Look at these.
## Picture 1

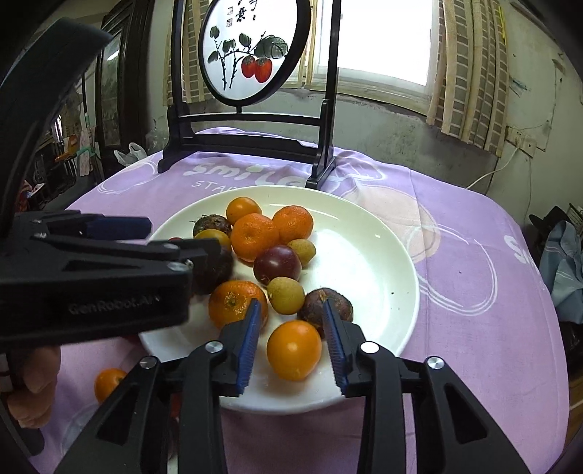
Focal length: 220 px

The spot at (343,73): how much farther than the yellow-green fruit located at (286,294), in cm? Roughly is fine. 58 cm.
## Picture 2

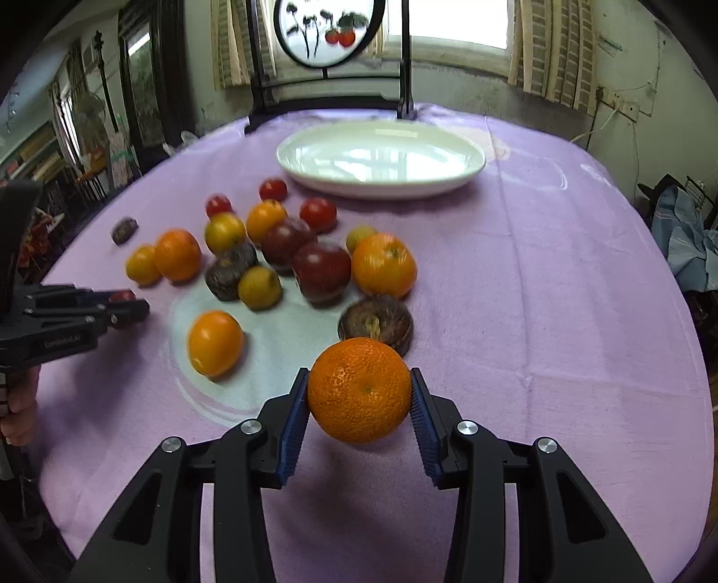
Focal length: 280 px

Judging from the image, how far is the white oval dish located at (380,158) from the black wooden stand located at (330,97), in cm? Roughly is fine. 30 cm.
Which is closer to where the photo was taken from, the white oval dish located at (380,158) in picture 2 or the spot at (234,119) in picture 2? The white oval dish located at (380,158) in picture 2.
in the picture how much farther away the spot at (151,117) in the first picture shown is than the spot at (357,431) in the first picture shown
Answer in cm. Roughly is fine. 103 cm.
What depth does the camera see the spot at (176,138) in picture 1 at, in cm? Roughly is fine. 42 cm.
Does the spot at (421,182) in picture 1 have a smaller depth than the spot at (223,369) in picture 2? No.
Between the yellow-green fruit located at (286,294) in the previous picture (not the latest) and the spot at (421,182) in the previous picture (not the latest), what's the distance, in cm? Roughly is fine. 37 cm.
